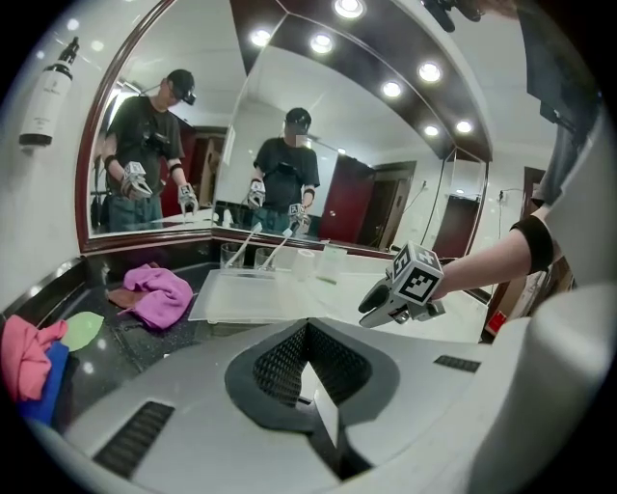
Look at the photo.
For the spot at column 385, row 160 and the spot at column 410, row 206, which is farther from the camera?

the spot at column 385, row 160

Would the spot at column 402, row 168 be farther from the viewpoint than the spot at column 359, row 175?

no

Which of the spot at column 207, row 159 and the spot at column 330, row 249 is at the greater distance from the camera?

the spot at column 207, row 159

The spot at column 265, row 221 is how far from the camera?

3.9 ft

